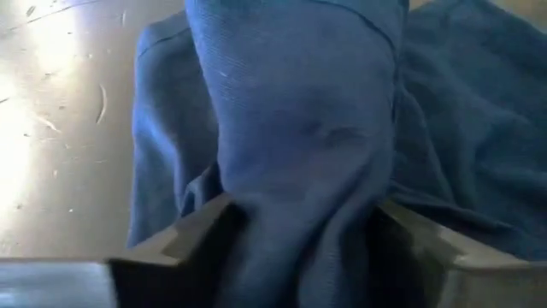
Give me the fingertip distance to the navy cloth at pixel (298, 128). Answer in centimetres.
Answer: 3.3 centimetres.
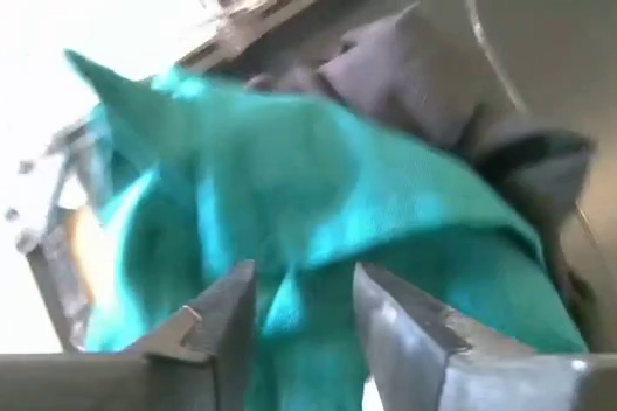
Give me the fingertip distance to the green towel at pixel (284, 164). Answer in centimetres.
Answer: 3.6 centimetres.
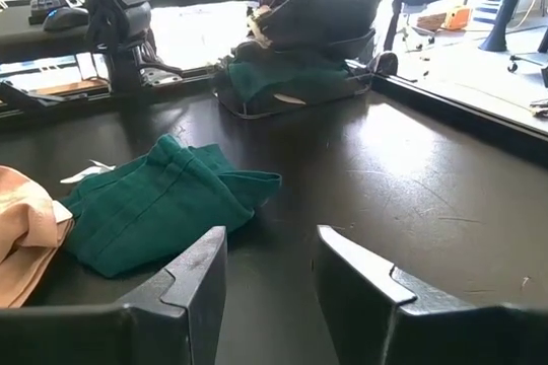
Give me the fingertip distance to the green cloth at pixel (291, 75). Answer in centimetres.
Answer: 36.9 centimetres.
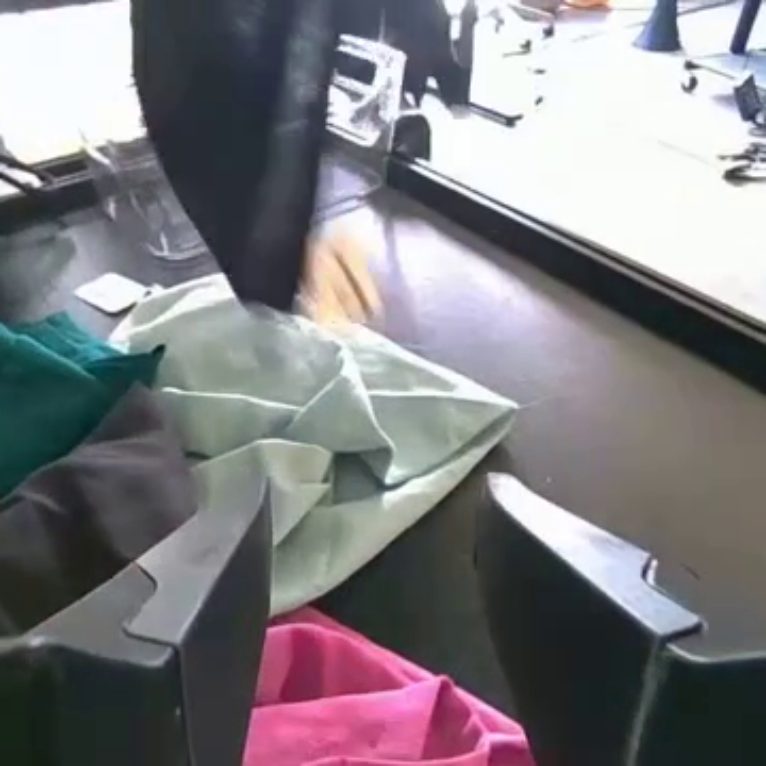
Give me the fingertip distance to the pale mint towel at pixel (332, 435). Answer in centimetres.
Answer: 21.6 centimetres.
